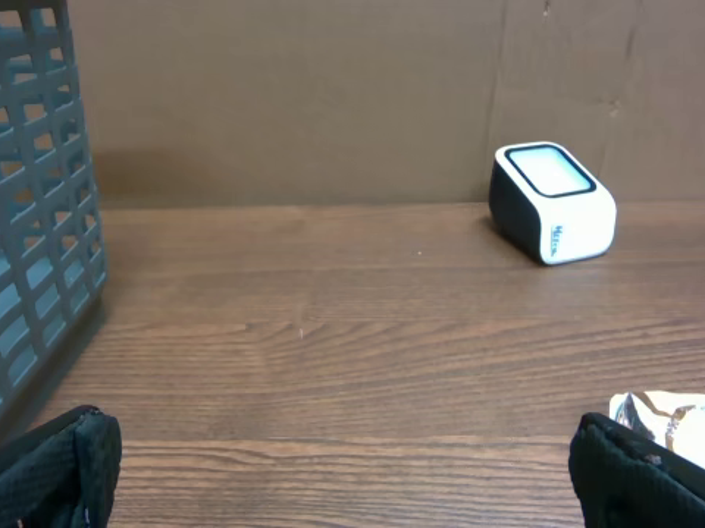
how far away is the spot at pixel (x=566, y=238) from the camera in this shot
[A] 0.47 m
[B] 0.29 m
[C] 0.76 m
[A] 0.47 m
Find the real distance, not the image one, between the spot at pixel (x=566, y=238) and the spot at pixel (x=11, y=78).
[A] 1.00 m
[B] 2.17 m
[C] 0.46 m
[C] 0.46 m
Along the viewing direction, how far away is the spot at pixel (x=11, y=78)?
[A] 0.14 m
[B] 0.26 m
[B] 0.26 m
Q: distance between the spot at pixel (x=466, y=401) and the spot at pixel (x=504, y=465)?
[A] 0.05 m
[B] 0.09 m
[A] 0.05 m
Assess if the spot at pixel (x=46, y=119) is at a larger distance from the camera than the spot at pixel (x=406, y=358).
[A] Yes
[B] No
[B] No
From the camera, how far is the spot at pixel (x=611, y=475)?
[A] 0.08 m
[B] 0.05 m
[A] 0.08 m
Along the viewing direction, how far away is the spot at pixel (x=466, y=401)?
[A] 1.06 m
[B] 0.59 m
[C] 0.18 m
[D] 0.33 m
[D] 0.33 m
How far off is the spot at pixel (x=406, y=358) from the spot at pixel (x=611, y=475)?
[A] 0.16 m
[B] 0.50 m
[C] 0.09 m
[D] 0.28 m
[D] 0.28 m
